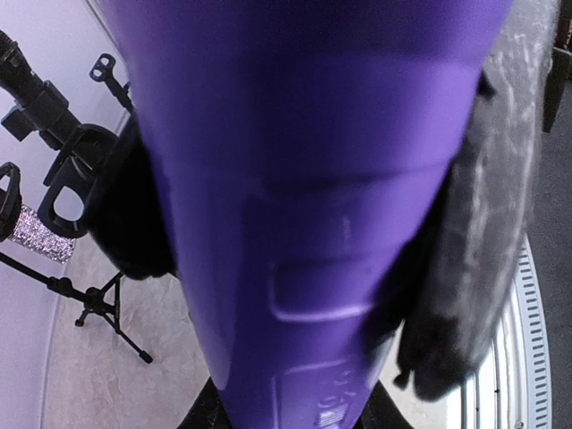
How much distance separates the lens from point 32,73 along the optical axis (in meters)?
0.23

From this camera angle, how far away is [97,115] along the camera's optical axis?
2.275 ft

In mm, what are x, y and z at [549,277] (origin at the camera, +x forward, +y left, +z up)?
(333, -371, -88)

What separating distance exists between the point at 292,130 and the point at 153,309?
502mm

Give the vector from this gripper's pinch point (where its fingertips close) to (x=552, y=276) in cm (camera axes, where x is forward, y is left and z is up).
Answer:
(23.7, -37.7, -3.7)

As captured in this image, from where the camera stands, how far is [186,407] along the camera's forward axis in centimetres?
37.3

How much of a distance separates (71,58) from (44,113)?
19.67 inches

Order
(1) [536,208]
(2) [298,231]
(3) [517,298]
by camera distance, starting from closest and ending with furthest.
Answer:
(2) [298,231] < (3) [517,298] < (1) [536,208]

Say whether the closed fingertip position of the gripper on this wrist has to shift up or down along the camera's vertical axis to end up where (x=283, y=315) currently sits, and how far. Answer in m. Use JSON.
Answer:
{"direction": "up", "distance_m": 0.035}

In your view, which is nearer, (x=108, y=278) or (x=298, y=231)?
(x=298, y=231)

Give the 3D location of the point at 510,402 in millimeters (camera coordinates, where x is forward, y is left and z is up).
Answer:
(277, -281, -236)

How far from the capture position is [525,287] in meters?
0.34

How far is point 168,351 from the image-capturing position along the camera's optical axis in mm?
421

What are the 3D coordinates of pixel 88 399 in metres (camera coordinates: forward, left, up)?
(0.401, 0.339, -0.316)

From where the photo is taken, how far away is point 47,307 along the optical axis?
19.76 inches

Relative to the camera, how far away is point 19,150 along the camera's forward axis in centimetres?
46.4

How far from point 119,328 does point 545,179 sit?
73.1cm

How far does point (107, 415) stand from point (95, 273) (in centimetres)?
26.6

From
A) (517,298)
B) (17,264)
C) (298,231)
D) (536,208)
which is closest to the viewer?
(298,231)

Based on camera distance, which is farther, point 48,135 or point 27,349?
point 27,349

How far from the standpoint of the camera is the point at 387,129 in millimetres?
36

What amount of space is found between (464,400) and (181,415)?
14.86 inches

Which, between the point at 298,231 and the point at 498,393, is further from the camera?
the point at 498,393

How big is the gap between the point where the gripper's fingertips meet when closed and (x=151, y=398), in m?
0.42

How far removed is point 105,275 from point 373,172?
0.60 meters

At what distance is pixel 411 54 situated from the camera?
3.2cm

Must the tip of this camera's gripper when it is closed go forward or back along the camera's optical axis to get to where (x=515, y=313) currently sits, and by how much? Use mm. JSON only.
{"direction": "forward", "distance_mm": 235}
